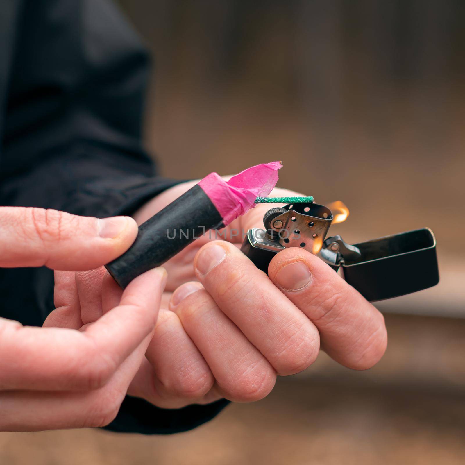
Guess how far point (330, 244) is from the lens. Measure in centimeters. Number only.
21.8
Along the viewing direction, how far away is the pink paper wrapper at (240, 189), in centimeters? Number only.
19.2
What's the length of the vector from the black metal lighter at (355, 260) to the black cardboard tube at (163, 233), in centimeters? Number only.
7.2
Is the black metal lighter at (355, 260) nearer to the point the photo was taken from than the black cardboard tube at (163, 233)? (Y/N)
N
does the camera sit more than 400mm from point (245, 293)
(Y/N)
N
